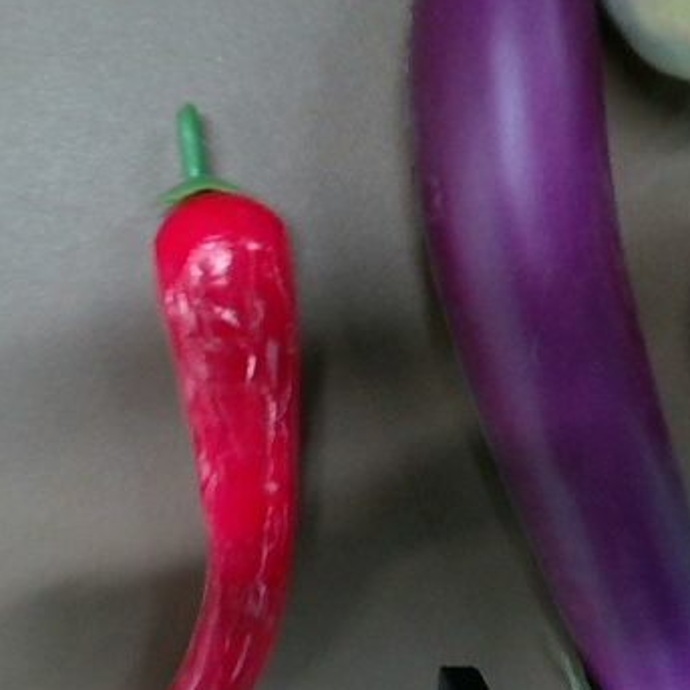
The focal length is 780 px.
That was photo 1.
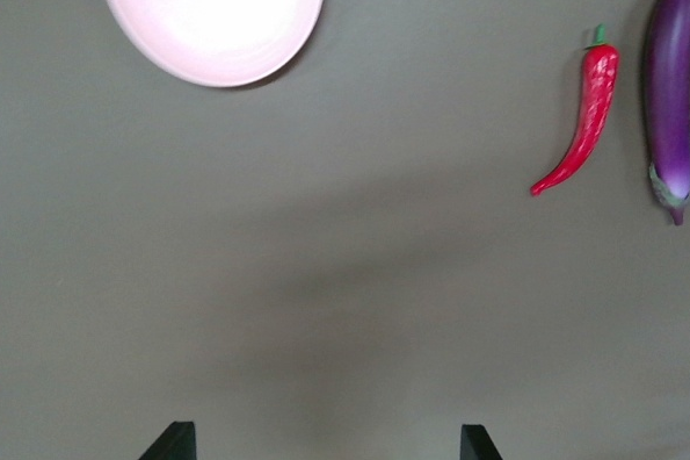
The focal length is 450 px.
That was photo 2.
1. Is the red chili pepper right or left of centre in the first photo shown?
left
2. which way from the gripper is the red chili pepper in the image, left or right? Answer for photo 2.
right
